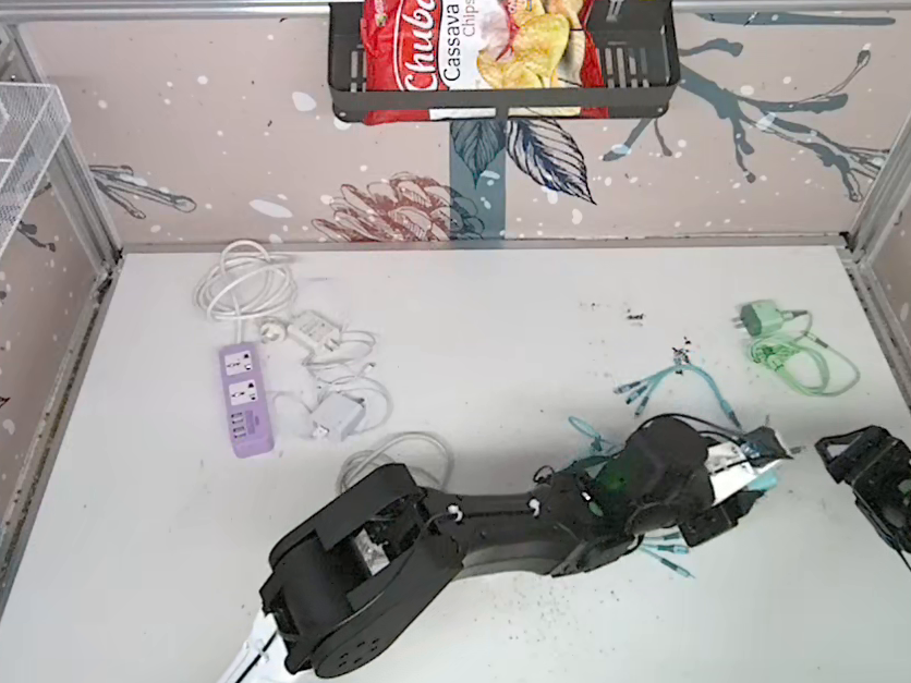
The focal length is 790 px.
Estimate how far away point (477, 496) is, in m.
0.615
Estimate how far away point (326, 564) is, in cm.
54.2
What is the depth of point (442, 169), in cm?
119.6
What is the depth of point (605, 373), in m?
1.093
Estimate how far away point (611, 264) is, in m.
1.273
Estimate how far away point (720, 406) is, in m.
1.055
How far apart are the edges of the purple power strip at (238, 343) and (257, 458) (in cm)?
16.9
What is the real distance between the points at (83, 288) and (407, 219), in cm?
52.0
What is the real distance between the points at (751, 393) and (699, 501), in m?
0.405
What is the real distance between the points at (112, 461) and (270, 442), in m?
0.198
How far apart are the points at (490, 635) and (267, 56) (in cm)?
77.4
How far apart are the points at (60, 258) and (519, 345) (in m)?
0.686
